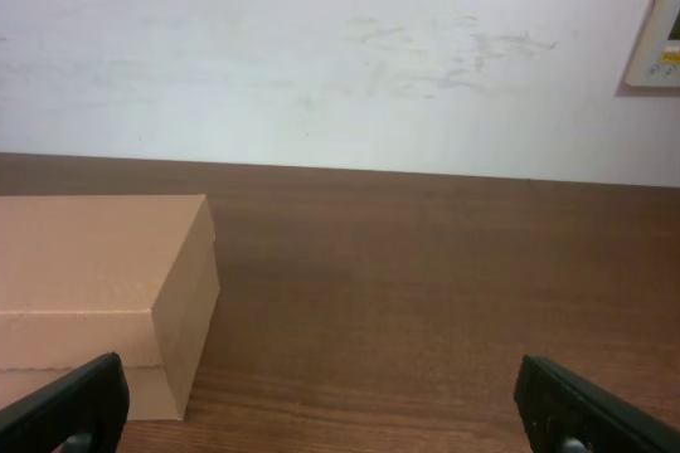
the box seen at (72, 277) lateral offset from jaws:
left by 14.7 cm
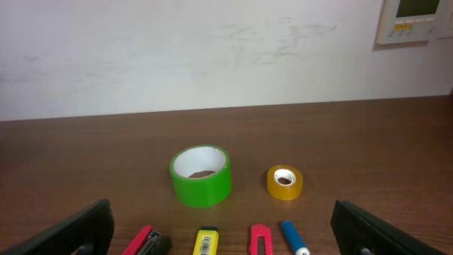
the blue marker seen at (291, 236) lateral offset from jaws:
right by 7.7 cm
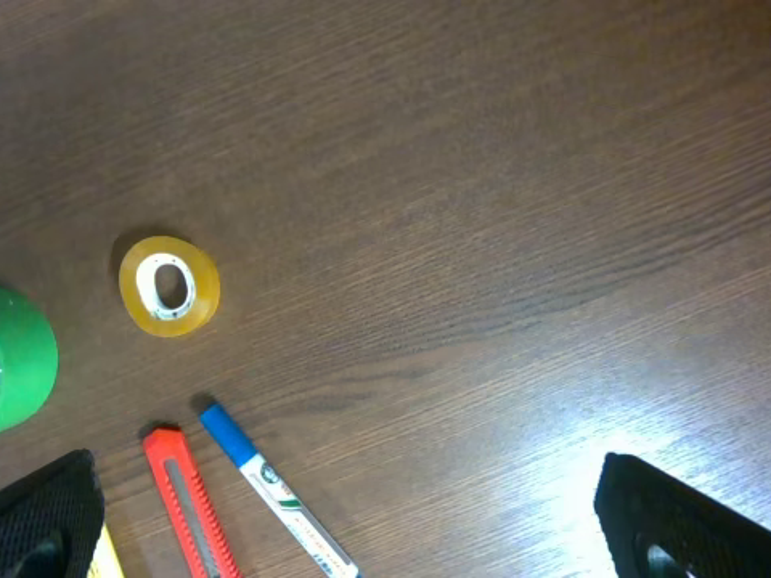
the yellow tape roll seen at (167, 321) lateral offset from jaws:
left by 10.6 cm
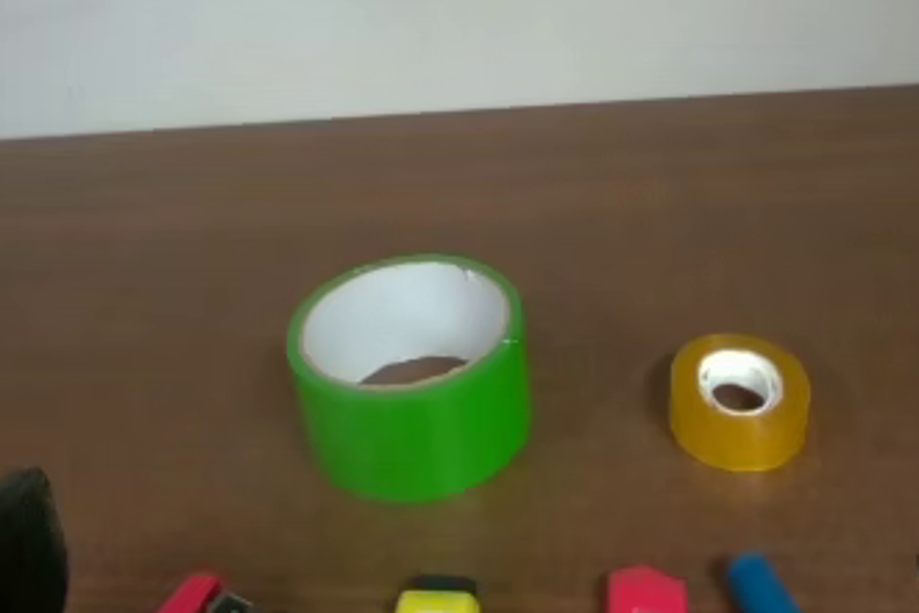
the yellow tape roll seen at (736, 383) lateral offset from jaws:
right by 9.2 cm
